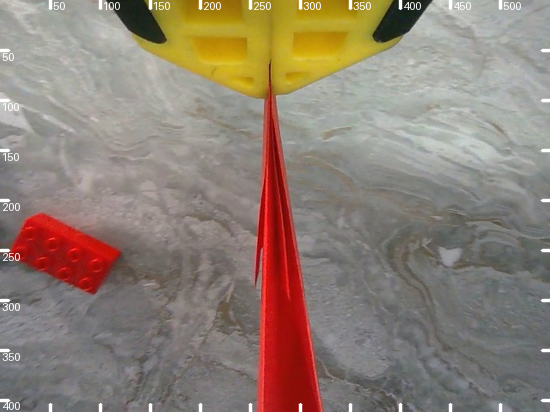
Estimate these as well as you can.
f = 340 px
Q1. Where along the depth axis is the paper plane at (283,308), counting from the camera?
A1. About 3.4 inches.

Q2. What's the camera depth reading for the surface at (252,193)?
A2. About 10.3 inches.

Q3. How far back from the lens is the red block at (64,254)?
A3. About 9.2 inches.

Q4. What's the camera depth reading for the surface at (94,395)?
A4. About 11.0 inches.

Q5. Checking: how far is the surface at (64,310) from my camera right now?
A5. About 10.4 inches.

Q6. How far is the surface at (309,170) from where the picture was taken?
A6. About 10.4 inches.

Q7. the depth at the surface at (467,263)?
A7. About 11.6 inches.

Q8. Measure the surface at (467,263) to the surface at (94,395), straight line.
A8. About 13.4 inches.

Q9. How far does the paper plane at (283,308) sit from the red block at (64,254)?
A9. About 8.2 inches.

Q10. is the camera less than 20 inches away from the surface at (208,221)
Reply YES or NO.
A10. YES.

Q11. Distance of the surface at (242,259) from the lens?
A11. About 10.7 inches.

